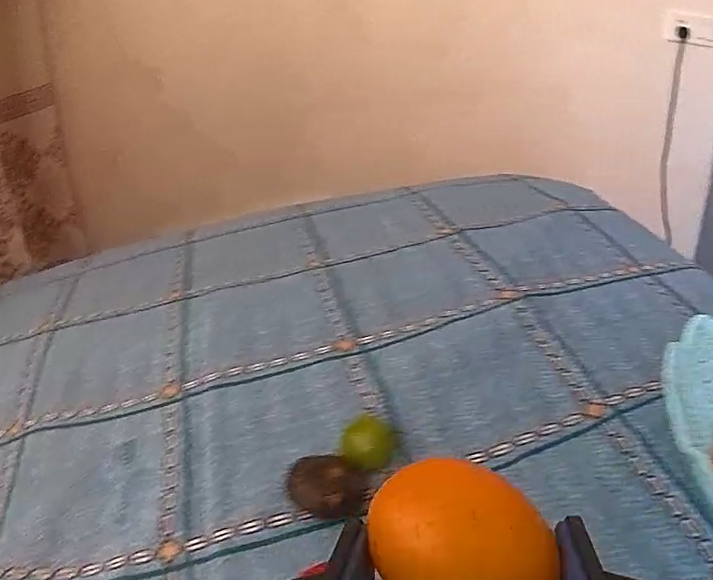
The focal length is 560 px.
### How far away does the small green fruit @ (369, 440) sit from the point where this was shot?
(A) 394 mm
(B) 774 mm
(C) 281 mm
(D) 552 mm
C

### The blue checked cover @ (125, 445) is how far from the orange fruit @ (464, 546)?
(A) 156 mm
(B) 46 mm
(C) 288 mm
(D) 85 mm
C

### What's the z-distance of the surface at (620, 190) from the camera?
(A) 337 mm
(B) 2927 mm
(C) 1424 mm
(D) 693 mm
C

